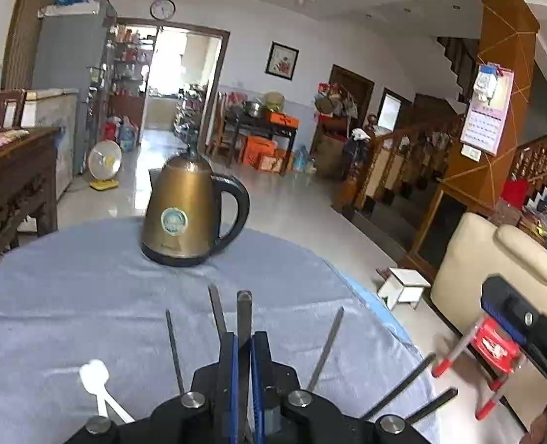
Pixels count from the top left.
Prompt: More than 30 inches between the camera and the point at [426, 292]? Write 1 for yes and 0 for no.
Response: 1

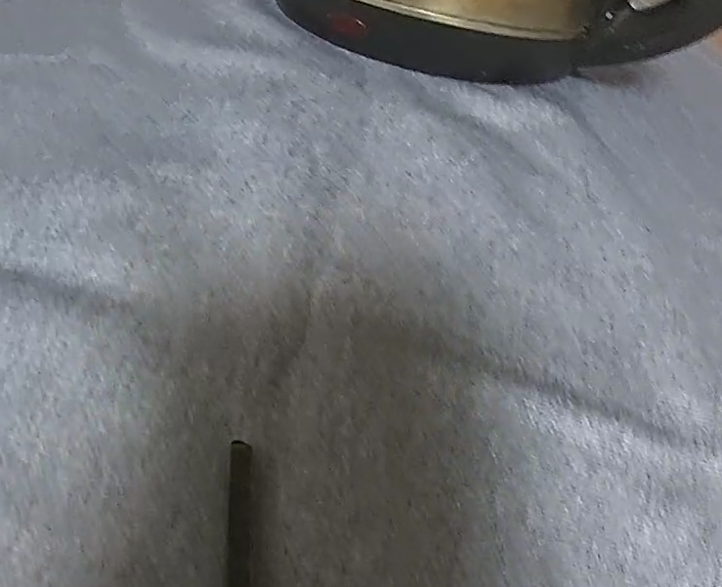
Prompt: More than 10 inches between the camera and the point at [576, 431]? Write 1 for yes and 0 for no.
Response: 0

